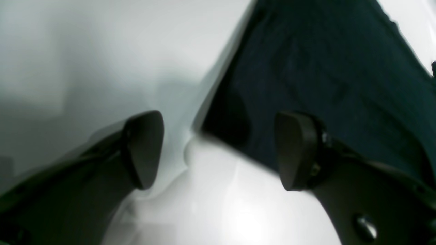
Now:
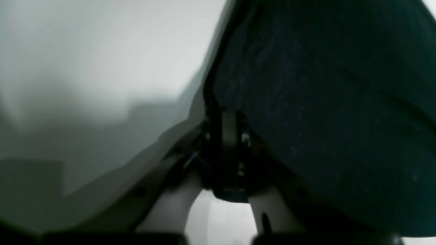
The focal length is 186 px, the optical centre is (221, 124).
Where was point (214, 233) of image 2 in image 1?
out of view
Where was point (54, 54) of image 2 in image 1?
out of view
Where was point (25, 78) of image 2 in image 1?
out of view
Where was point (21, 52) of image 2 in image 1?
out of view
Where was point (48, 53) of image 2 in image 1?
out of view
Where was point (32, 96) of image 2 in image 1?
out of view
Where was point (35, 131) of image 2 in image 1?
out of view
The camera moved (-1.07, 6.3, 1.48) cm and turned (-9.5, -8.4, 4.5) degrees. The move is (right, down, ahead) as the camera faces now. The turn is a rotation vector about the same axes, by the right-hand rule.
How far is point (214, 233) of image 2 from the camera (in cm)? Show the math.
Match in image 1: out of view, so can't triangulate
Depth: about 12.1 cm
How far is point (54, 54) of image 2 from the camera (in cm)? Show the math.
Match in image 1: out of view, so can't triangulate
Depth: about 9.4 cm
